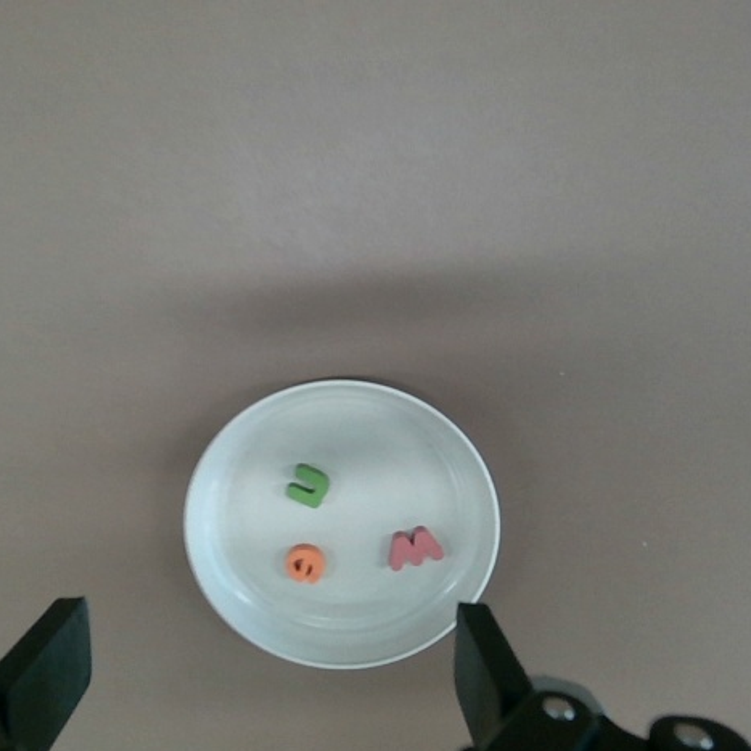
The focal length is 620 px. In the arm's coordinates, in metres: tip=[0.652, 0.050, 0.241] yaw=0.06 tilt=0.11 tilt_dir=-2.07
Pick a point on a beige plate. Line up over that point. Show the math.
Beige plate: at (348, 420)
Going straight down, the gripper lands at: (319, 406)
Gap right in the picture ≈ 0.018 m
Gap up in the picture ≈ -0.010 m
Picture right, in the arm's axes = (cos(yaw), sin(yaw)) = (cos(0.06), sin(0.06)) = (0.998, 0.060)
Picture up, in the arm's axes = (-sin(yaw), cos(yaw)) = (-0.060, 0.998)
Move = gap right * picture right + gap up * picture up = 0.018 * (0.998, 0.060) + (-0.010) * (-0.060, 0.998) = (0.019, -0.009) m
Target = tip + move = (0.652, 0.050) + (0.019, -0.009) = (0.671, 0.041) m
Length of the move = sqrt(0.019^2 + (-0.009)^2) = 0.021 m
Lined up to begin with (within 0.02 m)? 0.021 >= 0.02, so no
